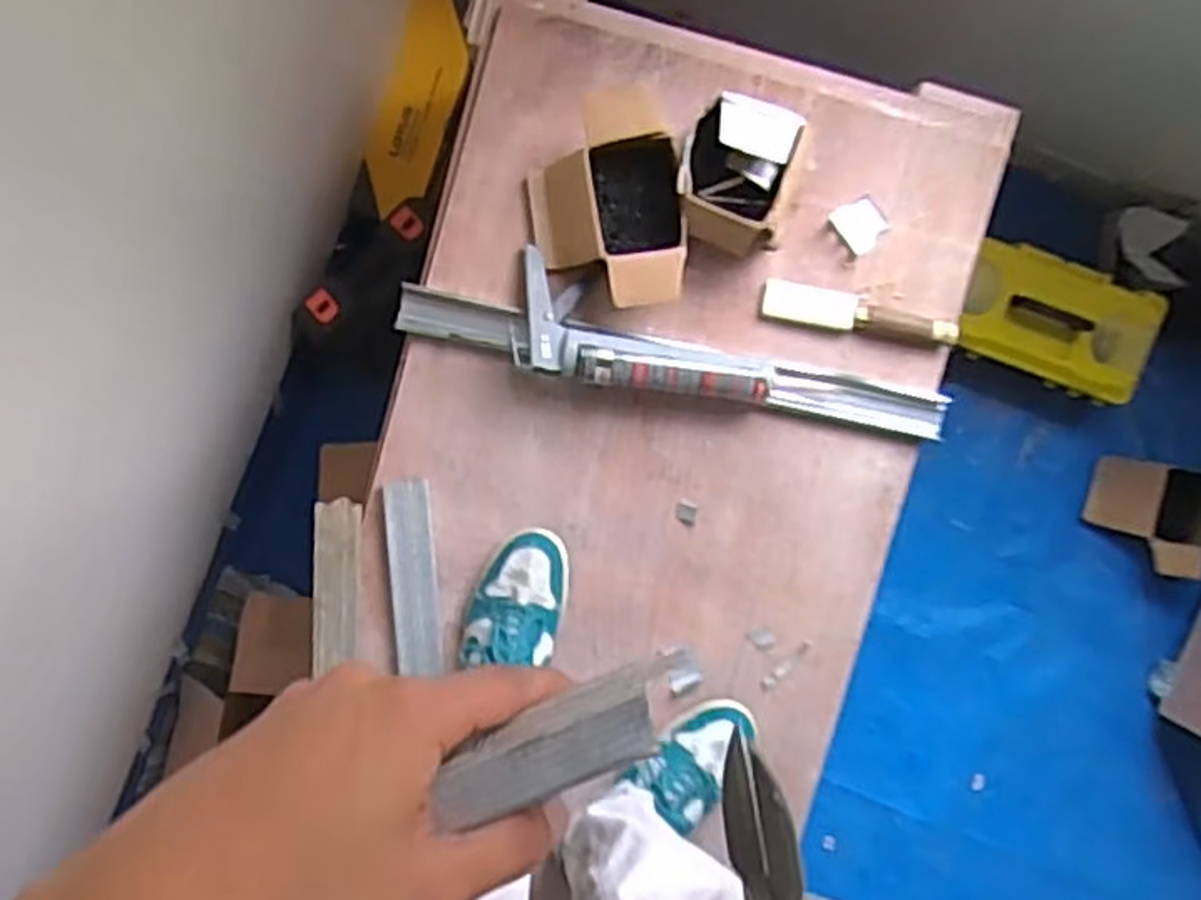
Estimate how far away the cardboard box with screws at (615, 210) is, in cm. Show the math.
Edges: (621, 84), (620, 309)
Actual size ≈ 24.7 cm
Apparent size = √((621 - 620)² + (309 - 84)²) = 225 px
Focal length ≈ 1030 px
Depth = focal length × actual size / apparent size = 1030 × 24.7 / 225 = 113.1 cm
